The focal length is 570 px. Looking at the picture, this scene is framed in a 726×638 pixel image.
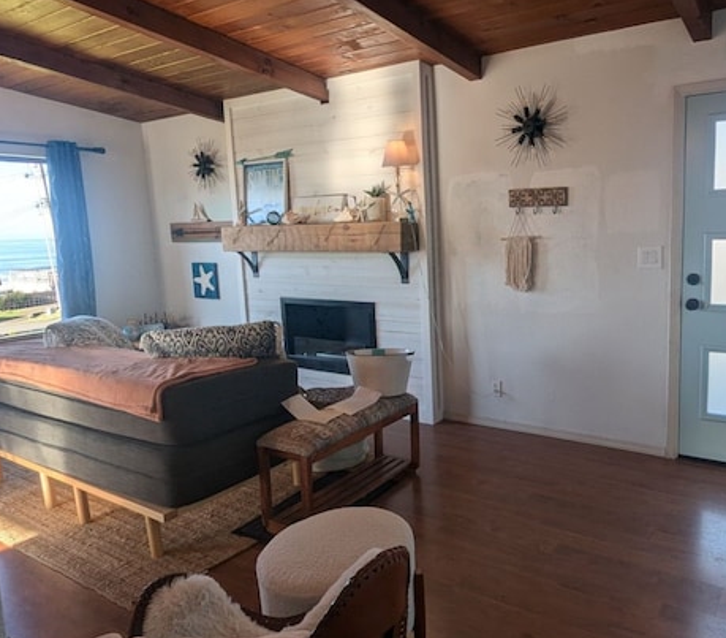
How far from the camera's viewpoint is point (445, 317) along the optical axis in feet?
13.4

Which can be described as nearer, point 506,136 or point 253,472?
point 253,472

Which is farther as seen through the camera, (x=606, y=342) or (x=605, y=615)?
(x=606, y=342)

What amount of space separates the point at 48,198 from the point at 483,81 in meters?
3.86

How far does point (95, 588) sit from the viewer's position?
2450mm

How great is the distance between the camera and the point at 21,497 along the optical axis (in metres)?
3.35

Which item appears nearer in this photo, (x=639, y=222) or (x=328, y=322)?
(x=639, y=222)

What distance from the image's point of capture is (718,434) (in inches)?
126

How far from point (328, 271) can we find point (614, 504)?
2579 mm

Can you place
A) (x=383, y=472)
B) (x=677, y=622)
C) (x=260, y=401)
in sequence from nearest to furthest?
1. (x=677, y=622)
2. (x=260, y=401)
3. (x=383, y=472)

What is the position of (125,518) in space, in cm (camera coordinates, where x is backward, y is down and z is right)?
(-304, 102, -122)

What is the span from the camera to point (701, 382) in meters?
3.20

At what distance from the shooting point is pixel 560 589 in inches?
89.4

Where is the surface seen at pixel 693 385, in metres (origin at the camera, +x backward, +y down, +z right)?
(-3.23, 0.38, 1.89)

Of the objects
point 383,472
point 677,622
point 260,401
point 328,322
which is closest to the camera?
point 677,622

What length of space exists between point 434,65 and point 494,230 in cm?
119

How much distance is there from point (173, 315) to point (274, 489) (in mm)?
3218

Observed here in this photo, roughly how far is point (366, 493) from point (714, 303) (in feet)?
7.10

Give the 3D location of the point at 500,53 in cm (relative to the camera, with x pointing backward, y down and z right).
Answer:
(-351, -168, 87)

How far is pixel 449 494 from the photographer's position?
3.08 meters

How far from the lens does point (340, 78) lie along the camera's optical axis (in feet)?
13.4

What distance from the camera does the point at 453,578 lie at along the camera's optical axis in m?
2.39

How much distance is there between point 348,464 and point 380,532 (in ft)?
4.75
